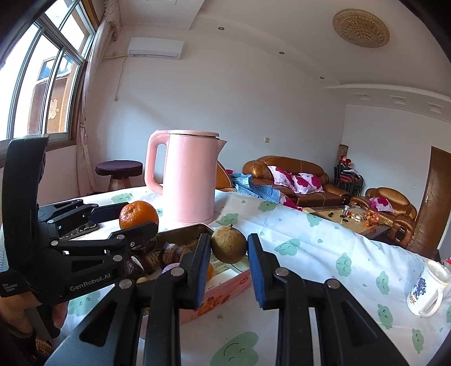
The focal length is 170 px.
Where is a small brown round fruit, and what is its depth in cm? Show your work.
Pixel: (229, 244)
Opposite edges: (215, 231), (241, 258)
Apparent size = sqrt((241 - 215)^2 + (258 - 231)^2) = 37 px
Actual size: about 2.6 cm
Depth = focal length * actual size / apparent size = 170 * 2.6 / 37 = 11.9 cm
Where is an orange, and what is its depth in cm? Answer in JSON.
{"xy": [138, 212], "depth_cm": 16.1}
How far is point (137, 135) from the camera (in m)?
2.088
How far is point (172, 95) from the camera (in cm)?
209.1
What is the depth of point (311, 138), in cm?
330.7
